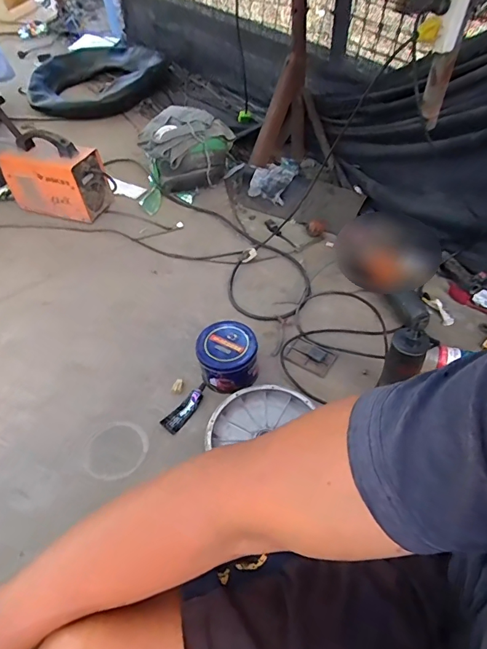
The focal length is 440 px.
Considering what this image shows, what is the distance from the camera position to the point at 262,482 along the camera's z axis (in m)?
0.27

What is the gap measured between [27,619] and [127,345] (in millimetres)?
710

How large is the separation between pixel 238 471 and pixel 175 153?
104.8cm

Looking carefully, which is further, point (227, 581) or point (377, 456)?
point (227, 581)

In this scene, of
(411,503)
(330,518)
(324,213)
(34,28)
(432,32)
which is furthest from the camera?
(34,28)

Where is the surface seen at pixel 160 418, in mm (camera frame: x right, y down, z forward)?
(-164, 185, 868)

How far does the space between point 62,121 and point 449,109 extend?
4.562 ft

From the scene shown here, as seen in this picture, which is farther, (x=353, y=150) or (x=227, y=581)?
(x=353, y=150)

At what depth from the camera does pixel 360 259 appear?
104.5cm

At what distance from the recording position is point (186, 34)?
1599 mm

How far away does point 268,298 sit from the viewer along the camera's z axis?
1.04m

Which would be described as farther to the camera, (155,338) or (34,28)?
(34,28)

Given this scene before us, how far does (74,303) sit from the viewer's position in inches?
42.79

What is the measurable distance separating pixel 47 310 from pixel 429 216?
916mm

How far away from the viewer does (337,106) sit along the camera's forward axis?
107.5cm

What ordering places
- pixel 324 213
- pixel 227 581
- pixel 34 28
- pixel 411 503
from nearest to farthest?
pixel 411 503 → pixel 227 581 → pixel 324 213 → pixel 34 28

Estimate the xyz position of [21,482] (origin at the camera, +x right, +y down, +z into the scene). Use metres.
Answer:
(-0.404, 0.287, 0.802)

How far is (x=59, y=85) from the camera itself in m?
1.69

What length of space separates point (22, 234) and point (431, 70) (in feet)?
3.62

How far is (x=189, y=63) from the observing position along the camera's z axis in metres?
1.69

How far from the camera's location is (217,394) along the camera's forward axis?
89.3cm

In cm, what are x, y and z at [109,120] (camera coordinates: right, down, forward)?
(-50.0, -76.4, 164.6)

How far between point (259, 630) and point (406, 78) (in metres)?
0.90
